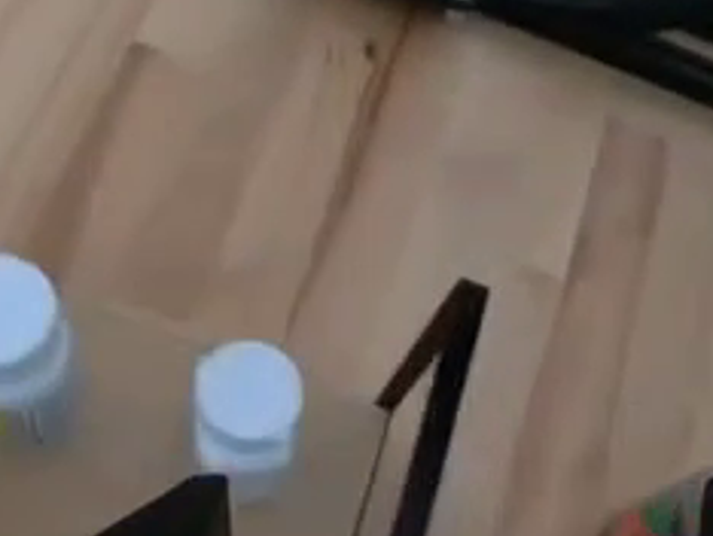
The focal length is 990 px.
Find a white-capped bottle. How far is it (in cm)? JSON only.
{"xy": [245, 370], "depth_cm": 36.6}
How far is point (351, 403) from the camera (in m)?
0.460
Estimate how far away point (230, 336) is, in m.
0.508
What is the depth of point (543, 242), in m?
0.574
